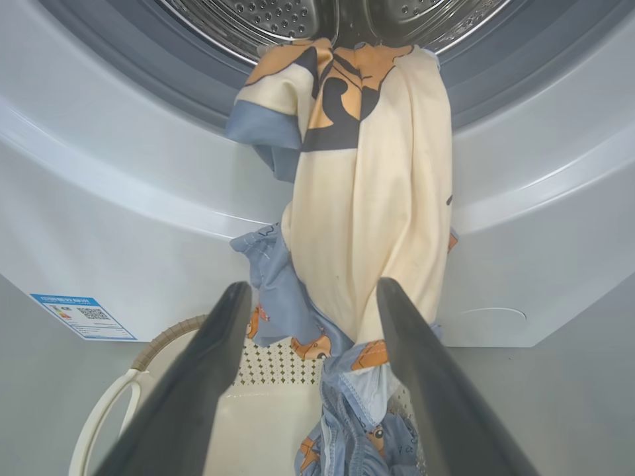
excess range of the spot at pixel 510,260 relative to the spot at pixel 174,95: 7.1 centimeters
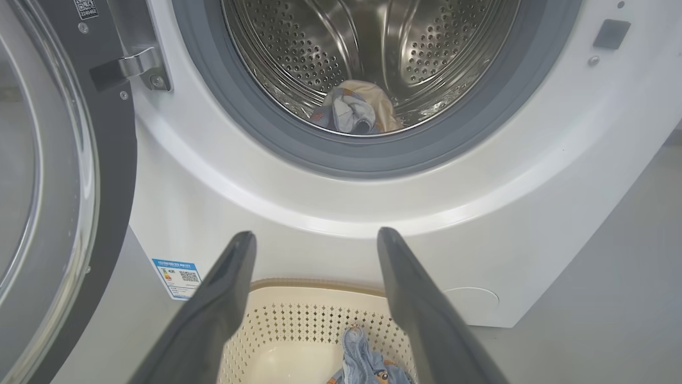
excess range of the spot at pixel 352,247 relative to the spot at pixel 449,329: 35.8 centimeters
